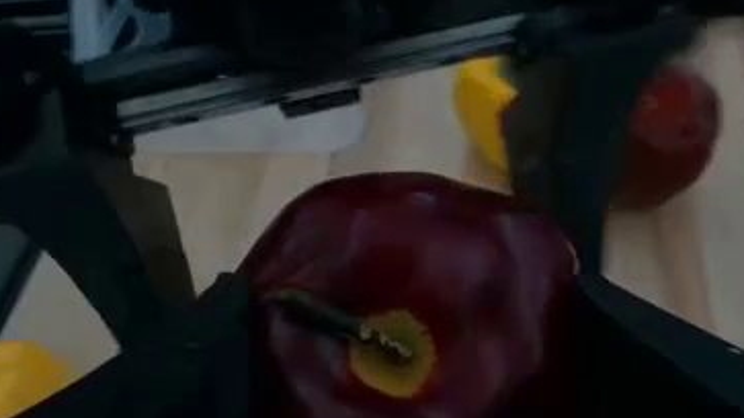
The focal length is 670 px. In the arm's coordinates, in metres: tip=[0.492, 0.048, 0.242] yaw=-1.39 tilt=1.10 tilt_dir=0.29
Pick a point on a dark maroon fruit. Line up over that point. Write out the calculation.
Dark maroon fruit: pixel (406, 359)
Where the gripper would land: (415, 302)
Gap right in the image ≈ -0.001 m
Gap up in the image ≈ -0.015 m
Image right, in the arm's axes = (cos(yaw), sin(yaw)) = (cos(-1.39), sin(-1.39)) = (0.180, -0.984)
Image up, in the arm's axes = (-sin(yaw), cos(yaw)) = (0.984, 0.180)
Move = gap right × image right + gap up × image up = -0.001 × (0.180, -0.984) + (-0.015) × (0.984, 0.180) = (-0.015, -0.002) m
Goal = tip + move = (0.492, 0.048) + (-0.015, -0.002) = (0.477, 0.046) m
Distance to move = √((-0.015)² + (-0.002)²) = 0.015 m
Lined up before moving (within 0.02 m)? 0.015 < 0.02, so yes
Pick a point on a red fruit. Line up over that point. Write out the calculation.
Red fruit: pixel (671, 134)
Where the gripper would land: (415, 302)
Gap right in the image ≈ 0.120 m
Gap up in the image ≈ 0.185 m
Image right, in the arm's axes = (cos(yaw), sin(yaw)) = (cos(-1.39), sin(-1.39)) = (0.180, -0.984)
Image up, in the arm's axes = (-sin(yaw), cos(yaw)) = (0.984, 0.180)
Move = gap right × image right + gap up × image up = 0.120 × (0.180, -0.984) + 0.185 × (0.984, 0.180) = (0.204, -0.085) m
Goal = tip + move = (0.492, 0.048) + (0.204, -0.085) = (0.696, -0.037) m
Distance to move = √(0.204² + (-0.085)²) = 0.221 m
Lined up before moving (within 0.02 m)? 0.221 ≥ 0.02, so no
